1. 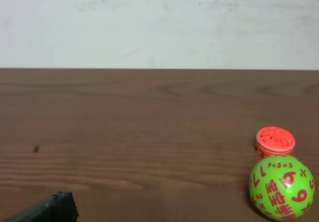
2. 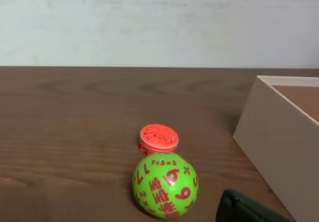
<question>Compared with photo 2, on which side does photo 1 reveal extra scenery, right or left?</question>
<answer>Left</answer>
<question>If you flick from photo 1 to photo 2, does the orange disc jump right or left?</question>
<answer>Left</answer>
